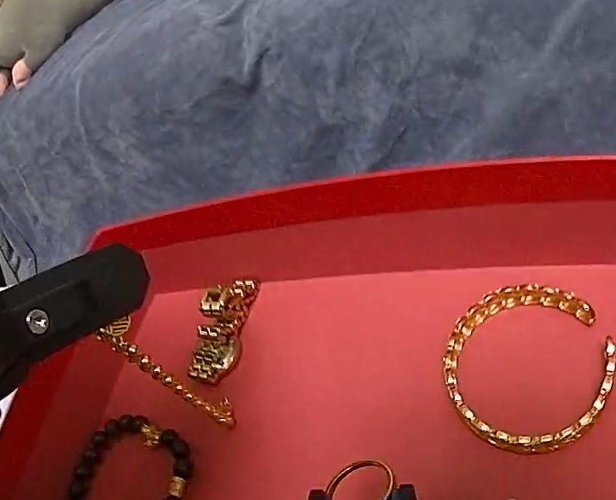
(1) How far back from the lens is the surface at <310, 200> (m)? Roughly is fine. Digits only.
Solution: 0.19
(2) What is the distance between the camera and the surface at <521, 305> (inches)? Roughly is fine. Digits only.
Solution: 7
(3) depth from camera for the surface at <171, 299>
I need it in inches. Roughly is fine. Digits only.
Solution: 10
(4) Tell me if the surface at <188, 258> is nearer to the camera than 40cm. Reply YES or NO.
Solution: YES
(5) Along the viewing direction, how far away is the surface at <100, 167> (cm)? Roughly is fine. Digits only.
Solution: 84
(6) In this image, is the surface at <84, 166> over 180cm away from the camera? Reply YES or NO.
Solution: NO
